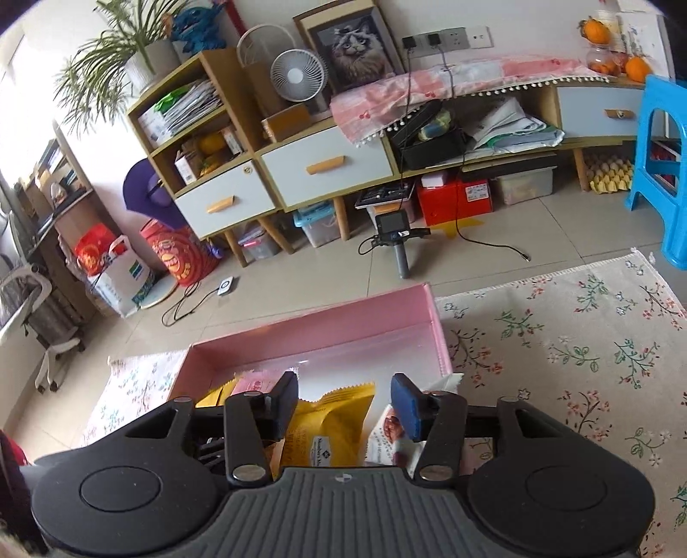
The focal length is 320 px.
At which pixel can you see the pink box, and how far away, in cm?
(326, 331), 28.9 cm

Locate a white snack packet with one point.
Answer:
(389, 434)

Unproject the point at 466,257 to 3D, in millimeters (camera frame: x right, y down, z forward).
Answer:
(329, -125, 820)

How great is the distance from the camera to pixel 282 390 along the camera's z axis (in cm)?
11.2

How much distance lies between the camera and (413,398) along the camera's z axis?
0.101 meters

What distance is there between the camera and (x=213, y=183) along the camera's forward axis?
0.960 meters

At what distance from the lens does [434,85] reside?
70.1 cm

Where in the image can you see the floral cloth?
(580,344)

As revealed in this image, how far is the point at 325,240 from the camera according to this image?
3.724ft

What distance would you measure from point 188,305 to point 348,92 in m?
1.021

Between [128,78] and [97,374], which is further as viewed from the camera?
[97,374]

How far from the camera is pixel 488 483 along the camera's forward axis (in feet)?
0.163

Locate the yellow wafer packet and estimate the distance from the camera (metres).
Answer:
(330, 421), 0.188 metres

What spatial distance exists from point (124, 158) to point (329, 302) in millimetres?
1277

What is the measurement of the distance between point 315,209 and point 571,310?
95.1cm

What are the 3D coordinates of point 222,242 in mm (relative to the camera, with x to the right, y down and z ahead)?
(-507, -253, 1235)

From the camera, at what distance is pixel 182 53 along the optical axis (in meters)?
0.780

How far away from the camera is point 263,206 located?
1010mm

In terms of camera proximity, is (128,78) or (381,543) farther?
(128,78)

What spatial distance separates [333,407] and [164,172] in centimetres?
115.2

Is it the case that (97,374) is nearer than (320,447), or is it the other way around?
(320,447)
